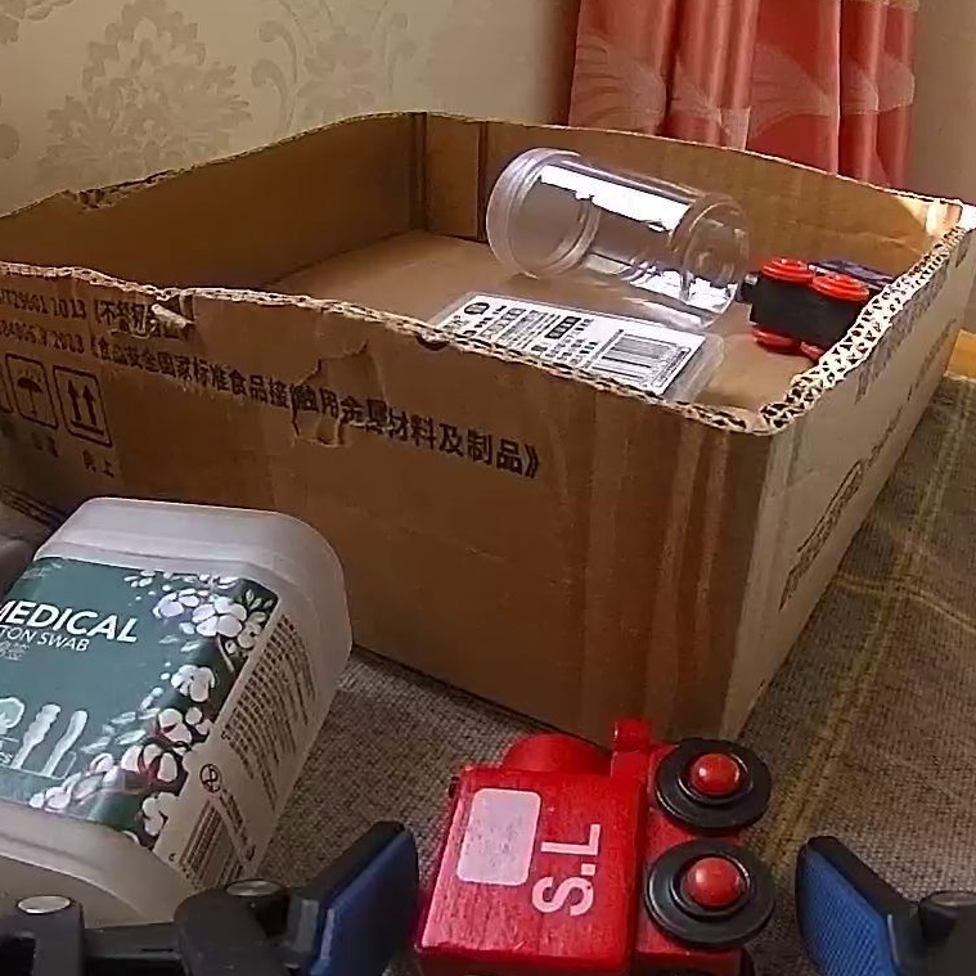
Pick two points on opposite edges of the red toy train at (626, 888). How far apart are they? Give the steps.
True span ~ 4.8 cm
Opposite edges: (435, 870), (773, 902)
Span in the image = sqrt((773 - 435)**2 + (902 - 870)**2) = 340 px
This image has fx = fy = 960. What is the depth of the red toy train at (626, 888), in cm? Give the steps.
Distance = focal length * true span / span in the image = 960 * 4.8 / 340 = 13.6 cm
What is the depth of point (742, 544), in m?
0.145
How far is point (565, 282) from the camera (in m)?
0.359
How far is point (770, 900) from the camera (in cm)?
12.4
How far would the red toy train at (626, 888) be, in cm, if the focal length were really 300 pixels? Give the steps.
Distance = focal length * true span / span in the image = 300 * 4.8 / 340 = 4.2 cm
